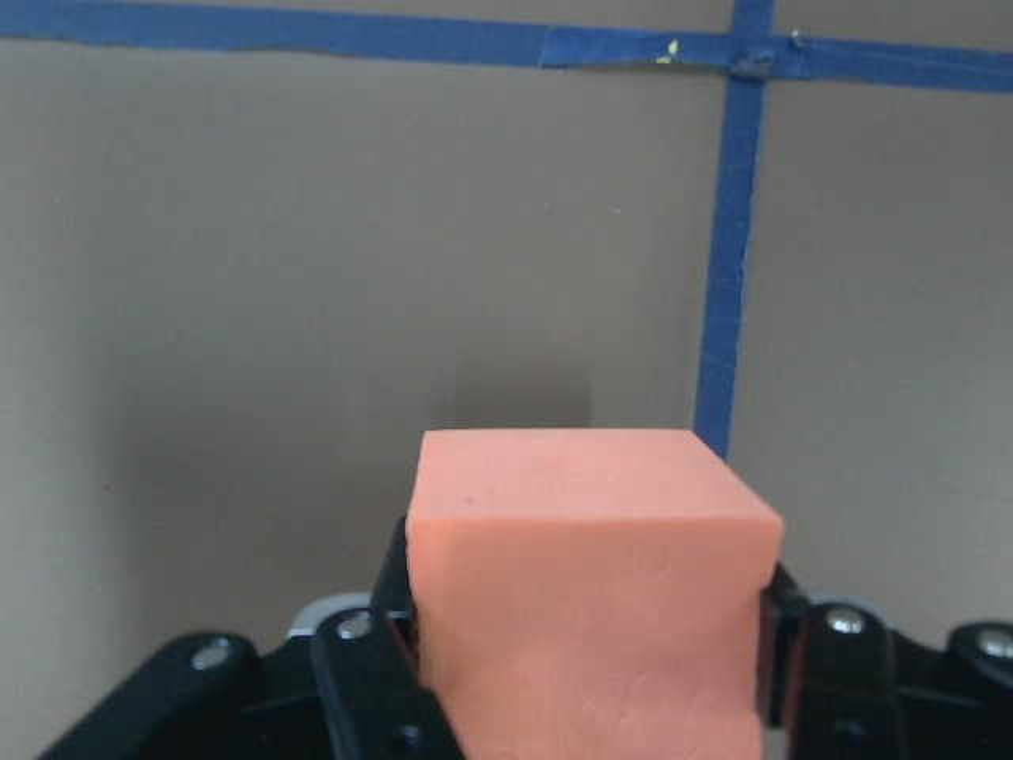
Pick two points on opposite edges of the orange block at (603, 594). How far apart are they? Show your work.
True size ≈ 5.7 cm
Edge pixels: (413, 594), (757, 594)
Apparent size = 757 - 413 = 344 px
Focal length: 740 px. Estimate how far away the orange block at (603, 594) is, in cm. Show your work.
Distance from the camera = focal length · true size / apparent size = 740 · 5.7 / 344 = 12.3 cm
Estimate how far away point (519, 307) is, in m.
0.186
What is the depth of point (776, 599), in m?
0.120
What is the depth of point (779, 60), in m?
0.180
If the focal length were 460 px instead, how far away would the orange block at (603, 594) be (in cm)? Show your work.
Distance from the camera = focal length · true size / apparent size = 460 · 5.7 / 344 = 7.6 cm
